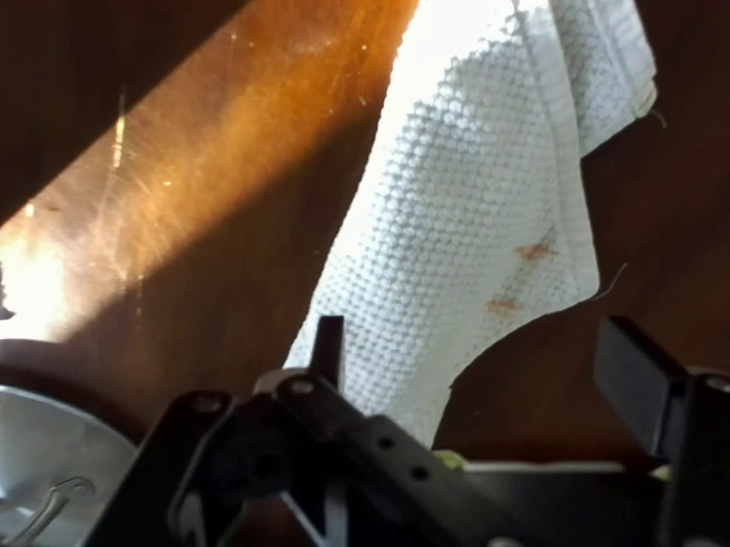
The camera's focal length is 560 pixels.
Estimate how far from the lens the white towel near column 458, row 198 is.
Around 204mm.

I want to know how far the point at column 686, row 69 is from the point at column 635, row 118.
24mm

pot lid visible? Yes or no?
yes

